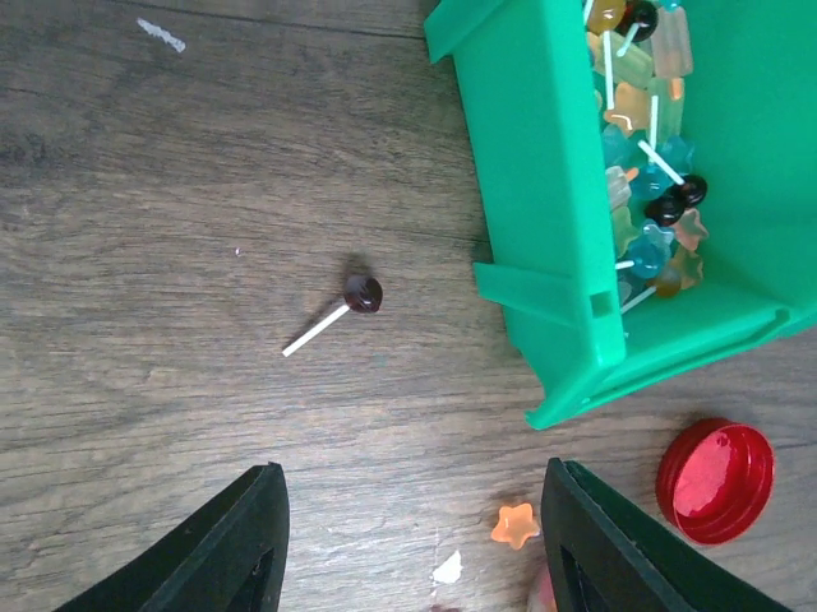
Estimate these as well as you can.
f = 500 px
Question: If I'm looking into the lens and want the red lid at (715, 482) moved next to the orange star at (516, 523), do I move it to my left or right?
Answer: right

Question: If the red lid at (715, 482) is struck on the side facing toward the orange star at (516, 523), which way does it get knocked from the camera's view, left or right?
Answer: right

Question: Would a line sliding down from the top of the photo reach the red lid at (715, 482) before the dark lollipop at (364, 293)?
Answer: no

